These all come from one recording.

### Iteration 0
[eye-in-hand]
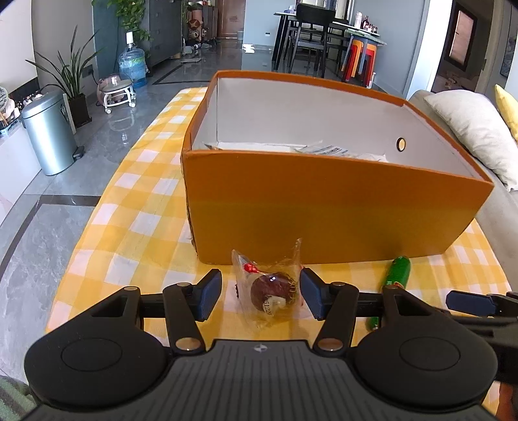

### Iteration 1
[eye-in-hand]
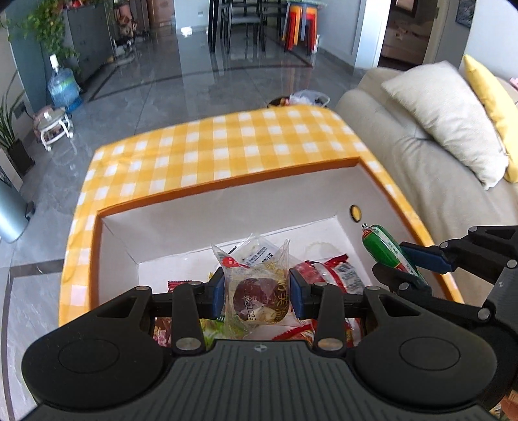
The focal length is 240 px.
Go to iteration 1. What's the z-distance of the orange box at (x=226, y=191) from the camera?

9.2 inches.

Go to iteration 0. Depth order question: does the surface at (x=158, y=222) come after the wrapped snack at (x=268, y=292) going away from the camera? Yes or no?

Yes.

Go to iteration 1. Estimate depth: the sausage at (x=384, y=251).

6.6 inches.

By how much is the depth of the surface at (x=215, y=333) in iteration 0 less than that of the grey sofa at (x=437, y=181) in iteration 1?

11.0 inches.

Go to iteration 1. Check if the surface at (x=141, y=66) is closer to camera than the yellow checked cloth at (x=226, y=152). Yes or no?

No.

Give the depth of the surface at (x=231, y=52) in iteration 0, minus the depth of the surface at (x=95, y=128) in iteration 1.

79.5 inches.

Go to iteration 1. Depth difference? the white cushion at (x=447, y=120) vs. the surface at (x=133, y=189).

2.5 inches.

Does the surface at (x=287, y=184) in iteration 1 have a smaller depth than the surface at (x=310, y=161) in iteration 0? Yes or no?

No.

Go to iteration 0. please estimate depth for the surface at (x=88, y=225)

8.9 inches.

